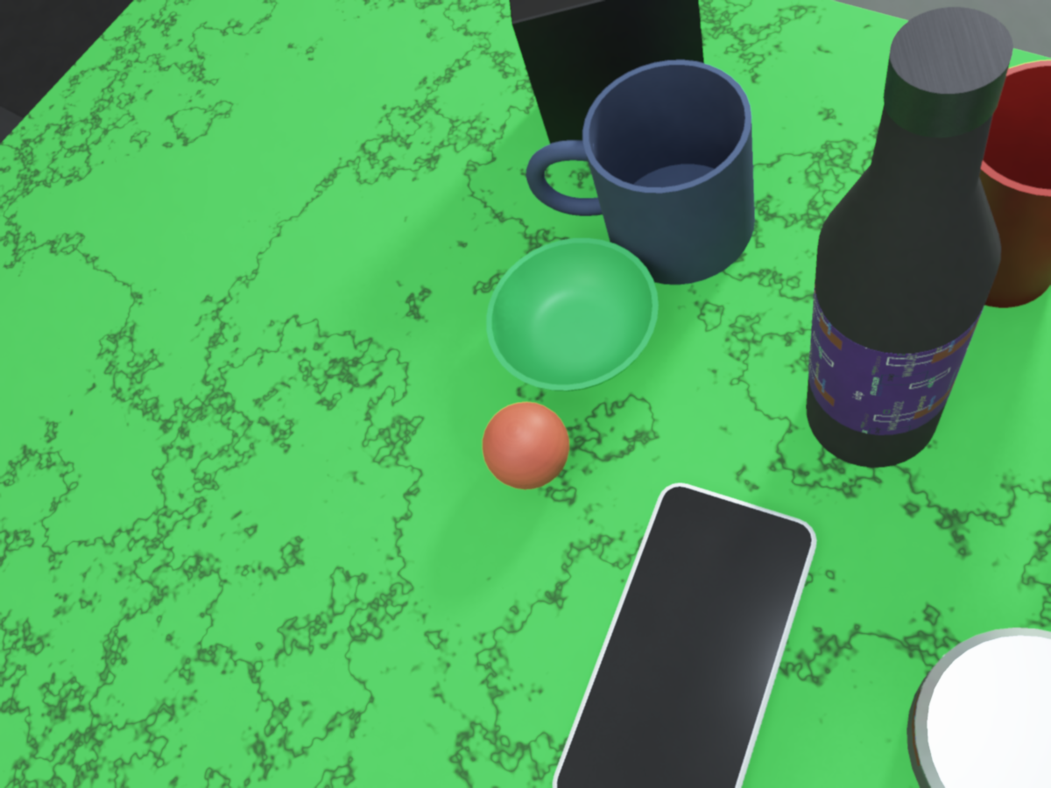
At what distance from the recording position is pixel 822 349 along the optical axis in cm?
37.0

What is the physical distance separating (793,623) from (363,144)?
39.1cm

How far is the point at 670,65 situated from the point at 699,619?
0.267 metres

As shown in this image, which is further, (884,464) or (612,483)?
(612,483)

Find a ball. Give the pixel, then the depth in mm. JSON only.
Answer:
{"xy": [525, 446], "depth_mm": 437}

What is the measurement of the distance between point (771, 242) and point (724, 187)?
7.2 cm

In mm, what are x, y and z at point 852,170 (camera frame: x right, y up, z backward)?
(177, 121, -507)

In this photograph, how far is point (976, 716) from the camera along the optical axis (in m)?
0.352

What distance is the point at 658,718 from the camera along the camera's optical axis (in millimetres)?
403

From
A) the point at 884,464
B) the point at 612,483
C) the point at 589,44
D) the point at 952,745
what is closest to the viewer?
the point at 952,745

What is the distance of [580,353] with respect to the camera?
1.620 ft

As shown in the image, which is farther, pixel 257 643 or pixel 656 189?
pixel 257 643

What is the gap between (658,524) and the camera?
0.440 metres

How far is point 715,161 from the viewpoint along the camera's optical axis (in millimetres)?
517

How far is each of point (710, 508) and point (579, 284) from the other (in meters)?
0.146

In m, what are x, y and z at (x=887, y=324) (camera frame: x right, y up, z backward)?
(0.124, 0.024, -0.319)

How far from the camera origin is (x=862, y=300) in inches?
12.51

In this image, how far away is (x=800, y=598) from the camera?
415mm

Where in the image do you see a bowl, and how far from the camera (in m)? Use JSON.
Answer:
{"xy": [572, 314], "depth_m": 0.505}
